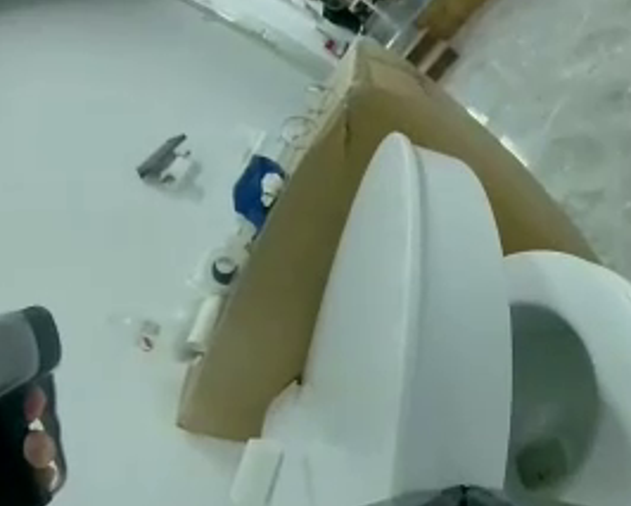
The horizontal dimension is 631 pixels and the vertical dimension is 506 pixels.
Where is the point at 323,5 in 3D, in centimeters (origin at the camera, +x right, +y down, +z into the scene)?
(-12.6, -356.9, 504.3)

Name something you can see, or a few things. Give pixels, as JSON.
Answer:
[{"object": "lid", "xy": [409, 310]}]

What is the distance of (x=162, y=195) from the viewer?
1386mm

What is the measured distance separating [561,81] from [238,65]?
239.4 centimetres

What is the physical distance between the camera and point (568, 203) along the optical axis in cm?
79.6

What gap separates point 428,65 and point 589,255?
6.844 ft

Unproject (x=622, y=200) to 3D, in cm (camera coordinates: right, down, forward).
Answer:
(69.0, -15.9, 63.1)

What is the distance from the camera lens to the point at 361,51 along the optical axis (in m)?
0.639

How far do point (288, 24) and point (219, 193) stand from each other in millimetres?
4282

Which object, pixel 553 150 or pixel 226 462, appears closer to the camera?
pixel 226 462

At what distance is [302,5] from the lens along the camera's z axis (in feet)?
16.871

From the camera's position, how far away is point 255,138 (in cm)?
144.6

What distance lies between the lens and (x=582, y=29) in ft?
3.496

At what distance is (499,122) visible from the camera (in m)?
1.311

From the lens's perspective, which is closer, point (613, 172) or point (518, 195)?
point (518, 195)

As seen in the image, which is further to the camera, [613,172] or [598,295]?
[613,172]

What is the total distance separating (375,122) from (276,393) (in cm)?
52.2

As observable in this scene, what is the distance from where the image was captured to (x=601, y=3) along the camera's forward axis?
1.019 m
